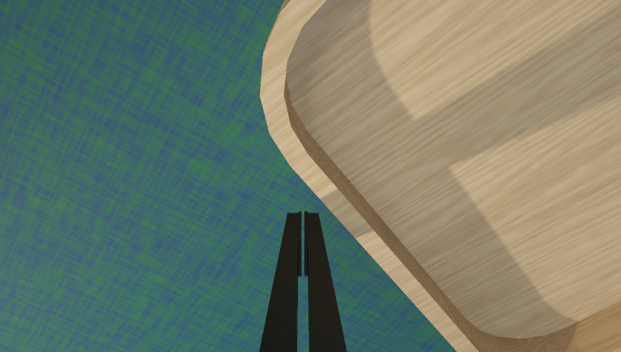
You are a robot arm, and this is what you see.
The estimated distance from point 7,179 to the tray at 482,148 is 20.0 centimeters.
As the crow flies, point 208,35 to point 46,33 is 5.9 centimeters.
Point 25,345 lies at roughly 24.2 centimeters from the camera.
